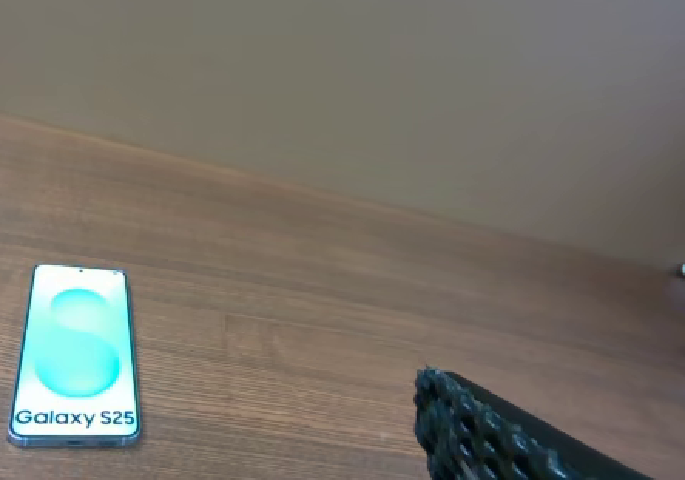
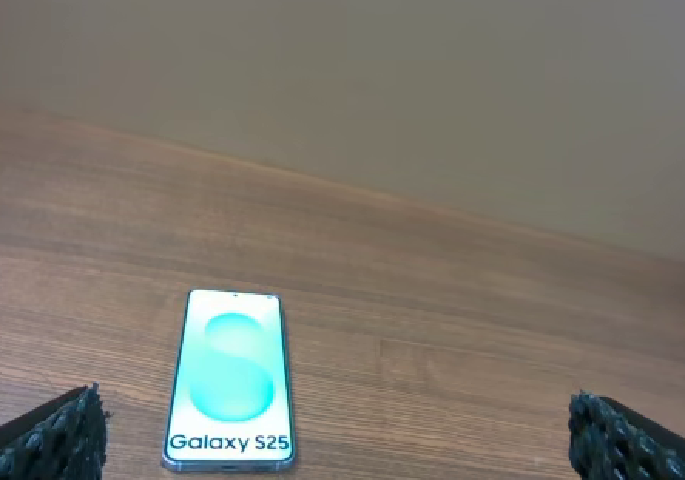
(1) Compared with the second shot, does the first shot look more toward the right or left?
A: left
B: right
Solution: B
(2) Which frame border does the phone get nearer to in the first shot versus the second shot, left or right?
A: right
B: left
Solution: B
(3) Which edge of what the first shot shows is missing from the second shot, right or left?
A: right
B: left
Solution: A
